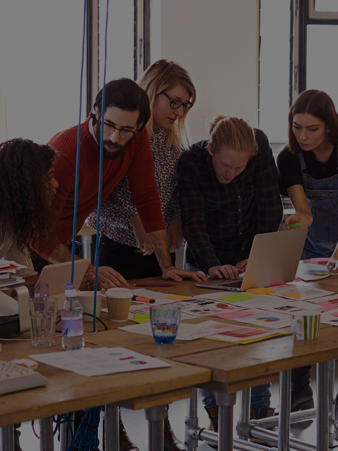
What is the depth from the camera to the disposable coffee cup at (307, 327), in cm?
191.4
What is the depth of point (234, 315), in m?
2.189
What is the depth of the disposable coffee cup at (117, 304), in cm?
210.9
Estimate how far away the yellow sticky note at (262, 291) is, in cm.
252.5
